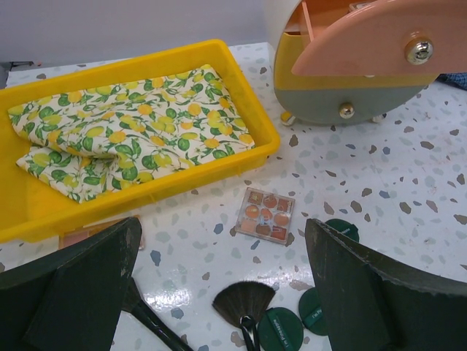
Q: After rotating the image 180 degrees, would the thin brush @ 242,303 be shown higher than the small square palette @ 265,216?
A: yes
Q: After spinning the image half a turn, is the leaf-patterned cloth @ 109,138 on the left-hand side?
A: no
